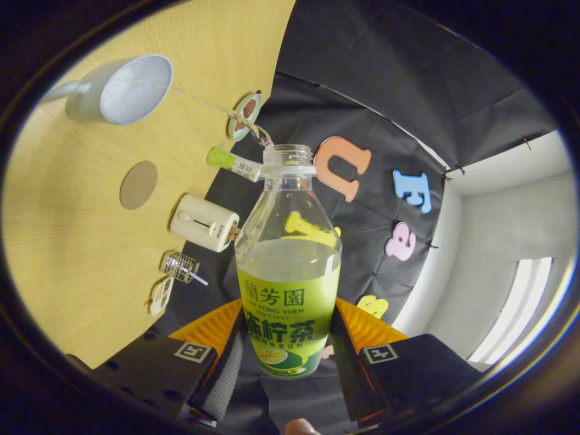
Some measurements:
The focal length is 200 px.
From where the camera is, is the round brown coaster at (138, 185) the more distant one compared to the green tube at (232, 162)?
nope

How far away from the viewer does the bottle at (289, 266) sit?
93 millimeters

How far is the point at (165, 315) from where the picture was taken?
672 millimeters

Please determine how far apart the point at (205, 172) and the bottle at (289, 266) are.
557 millimeters

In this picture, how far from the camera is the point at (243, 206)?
789 millimeters

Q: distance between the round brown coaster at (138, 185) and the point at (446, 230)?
1952 millimeters

